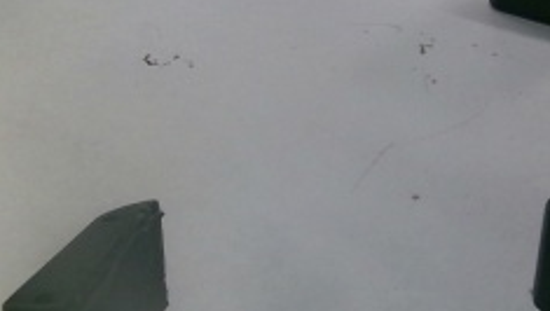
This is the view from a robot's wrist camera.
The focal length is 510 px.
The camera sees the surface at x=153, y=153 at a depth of 8.1 inches.
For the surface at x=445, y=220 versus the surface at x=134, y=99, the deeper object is the surface at x=134, y=99.
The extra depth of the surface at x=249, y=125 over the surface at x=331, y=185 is 1.3 inches.
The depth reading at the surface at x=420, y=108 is 7.6 inches.
